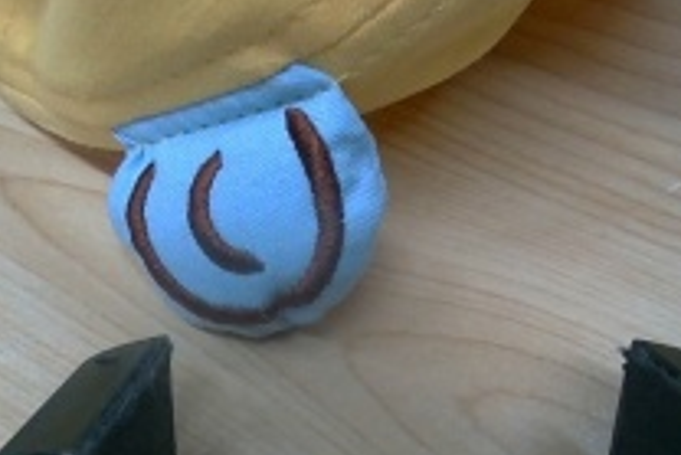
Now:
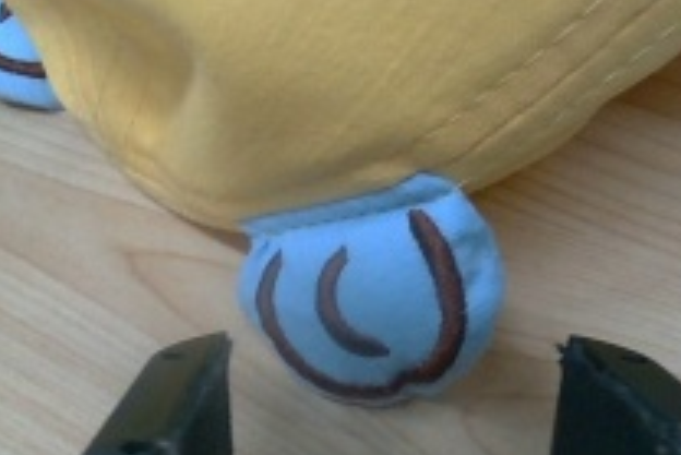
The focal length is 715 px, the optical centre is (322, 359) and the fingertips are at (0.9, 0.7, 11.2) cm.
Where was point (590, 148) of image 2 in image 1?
[485, 101]
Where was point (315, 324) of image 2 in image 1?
[186, 237]
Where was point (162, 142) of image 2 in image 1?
[34, 43]
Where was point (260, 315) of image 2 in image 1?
[130, 230]
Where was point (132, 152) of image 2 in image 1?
[7, 63]
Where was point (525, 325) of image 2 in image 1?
[417, 266]
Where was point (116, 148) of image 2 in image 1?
out of view
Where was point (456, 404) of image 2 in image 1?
[338, 339]
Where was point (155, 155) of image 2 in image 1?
[29, 62]
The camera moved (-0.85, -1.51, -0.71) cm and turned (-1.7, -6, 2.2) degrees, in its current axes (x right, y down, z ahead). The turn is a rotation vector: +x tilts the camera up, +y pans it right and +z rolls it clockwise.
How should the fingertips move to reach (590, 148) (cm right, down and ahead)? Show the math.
Match in image 1: (485, 101)
Lens distortion: small
With the camera's turn undone = (485, 101) rotated by (1.7, 6, -2.2) degrees = (557, 61)
Parallax in y = 61 - 148 = -87 px
Pixels from centre = 61 - 359 = -298 px
Depth = (focal length * move down - pixels from centre * move ahead) / parallax = (715 * (-1.51) - (-298) * (-0.71)) / (-87) = (-1079.65 - 211.58) / (-87) = -1291.23 / (-87) = 14.8 cm
Right of the camera = (x - centre x) * depth / focal length = (590 - 322) * 14.8 / 715 = 5.5 cm
Down from the camera = (y - centre y) * depth / focal length = (148 - 359) * 14.8 / 715 = -4.4 cm
Offset = (right, down, depth) - fingertips = (5.5, -4.4, 14.8) - (0.9, 0.7, 11.2) = (4.6, -5.1, 3.6) cm
Between the fingers? no
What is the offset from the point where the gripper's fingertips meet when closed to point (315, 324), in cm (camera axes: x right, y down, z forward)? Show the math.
Match in image 1: (186, 237)
Lens distortion: small
With the camera's turn undone = (186, 237) rotated by (1.7, 6, -2.2) degrees = (257, 221)
Parallax in y = 221 - 324 = -103 px
Pixels from centre = 221 - 359 = -138 px
Depth = (focal length * move down - pixels from centre * move ahead) / parallax = (715 * (-1.51) - (-138) * (-0.71)) / (-103) = (-1079.65 - 97.98) / (-103) = -1177.63 / (-103) = 11.4 cm
Right of the camera = (x - centre x) * depth / focal length = (315 - 322) * 11.4 / 715 = -0.1 cm
Down from the camera = (y - centre y) * depth / focal length = (324 - 359) * 11.4 / 715 = -0.6 cm
Offset = (right, down, depth) - fingertips = (-0.1, -0.6, 11.4) - (0.9, 0.7, 11.2) = (-1.0, -1.3, 0.2) cm
Between the fingers? maybe
